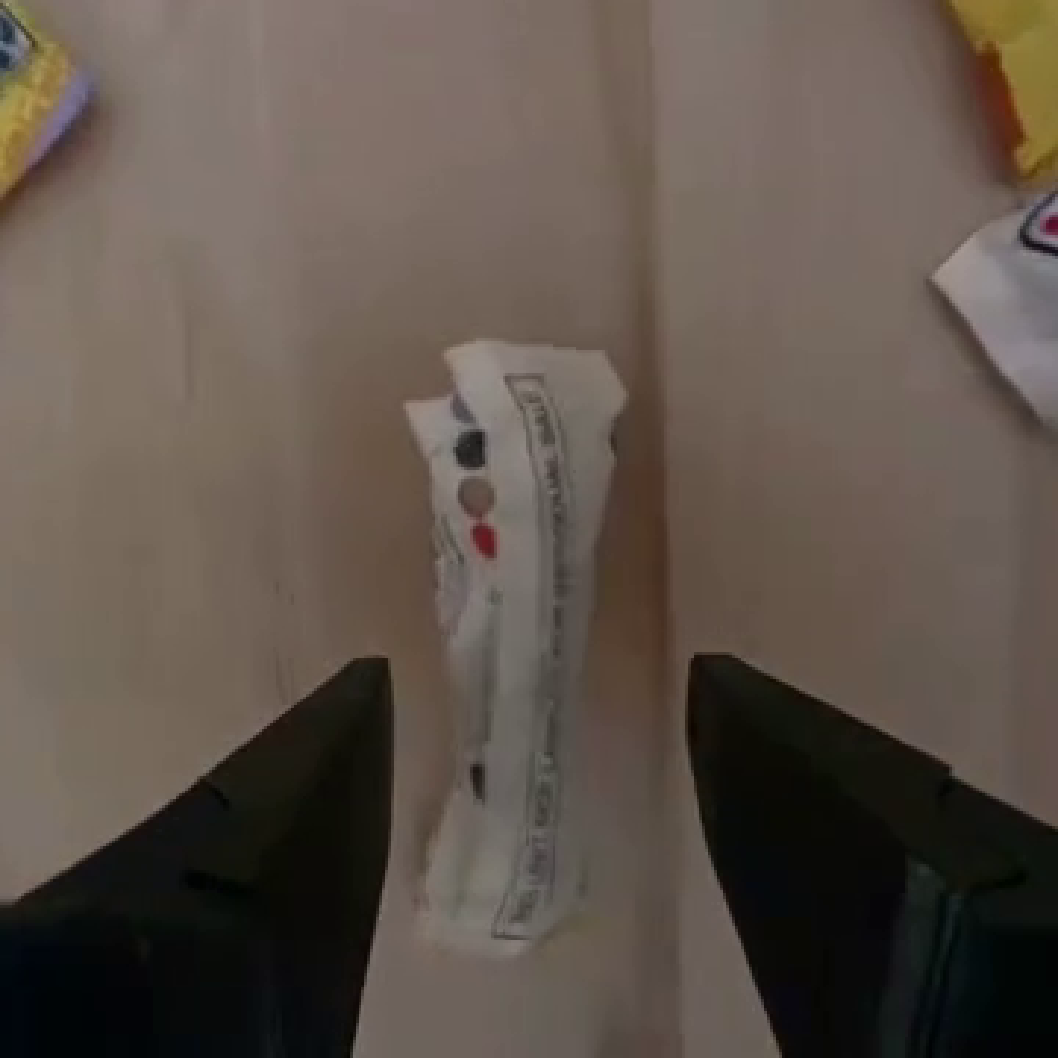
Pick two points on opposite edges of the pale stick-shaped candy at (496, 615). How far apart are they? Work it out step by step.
True size: about 7.5 cm
Edge pixels: (466, 951), (521, 345)
Size in the image = sqrt((521 - 466)^2 + (951 - 345)^2) = 608 px
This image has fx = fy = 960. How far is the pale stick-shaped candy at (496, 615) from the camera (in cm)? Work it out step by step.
Depth = focal length * true size / size in the image = 960 * 7.5 / 608 = 11.8 cm
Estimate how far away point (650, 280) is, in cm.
11.8
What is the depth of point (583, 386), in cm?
11.3
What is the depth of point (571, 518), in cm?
11.0
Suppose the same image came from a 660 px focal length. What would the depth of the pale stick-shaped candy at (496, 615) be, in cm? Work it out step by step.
Depth = focal length * true size / size in the image = 660 * 7.5 / 608 = 8.1 cm
